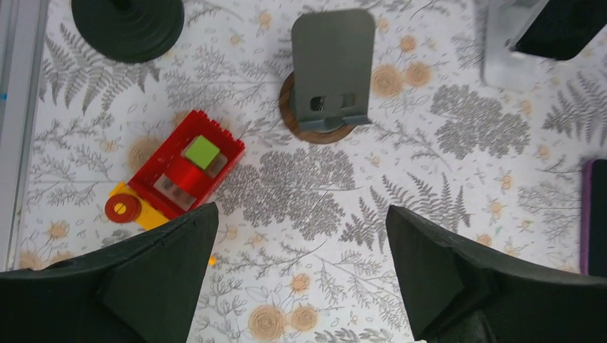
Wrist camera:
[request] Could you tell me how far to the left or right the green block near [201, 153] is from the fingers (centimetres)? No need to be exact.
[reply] 10 centimetres left
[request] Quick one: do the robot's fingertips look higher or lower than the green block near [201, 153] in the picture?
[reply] lower
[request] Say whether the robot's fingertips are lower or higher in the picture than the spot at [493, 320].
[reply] higher
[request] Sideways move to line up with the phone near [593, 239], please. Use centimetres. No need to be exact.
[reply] 35 centimetres right
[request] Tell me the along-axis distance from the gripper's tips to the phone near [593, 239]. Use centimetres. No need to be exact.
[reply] approx. 9 centimetres
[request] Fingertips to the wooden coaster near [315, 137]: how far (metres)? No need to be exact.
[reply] approx. 0.20 metres
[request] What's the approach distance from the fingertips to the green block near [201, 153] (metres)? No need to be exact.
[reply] approx. 0.13 metres
